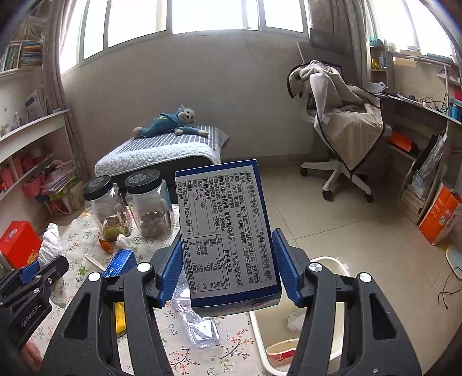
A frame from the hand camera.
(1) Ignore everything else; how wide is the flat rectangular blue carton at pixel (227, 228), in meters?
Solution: 0.055 meters
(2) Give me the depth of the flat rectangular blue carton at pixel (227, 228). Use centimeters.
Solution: 10.5 centimeters
